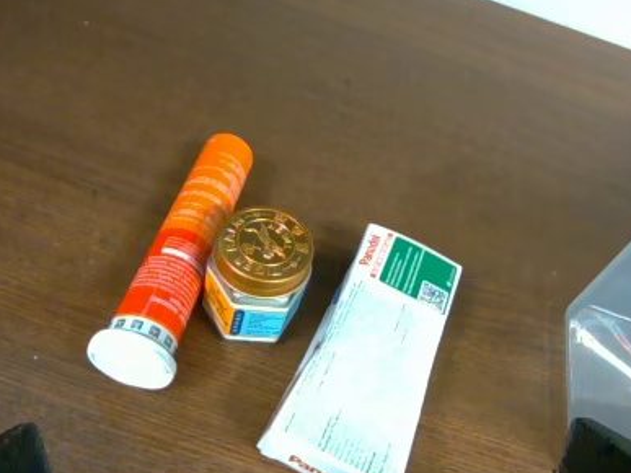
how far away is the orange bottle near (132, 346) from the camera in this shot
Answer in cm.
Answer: 19.7 cm
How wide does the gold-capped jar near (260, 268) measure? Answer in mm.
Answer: 40 mm
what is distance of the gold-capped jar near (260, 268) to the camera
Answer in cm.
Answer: 20.4 cm
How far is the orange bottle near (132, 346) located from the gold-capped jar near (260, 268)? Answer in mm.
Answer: 55 mm
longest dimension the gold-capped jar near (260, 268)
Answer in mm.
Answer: 57 mm
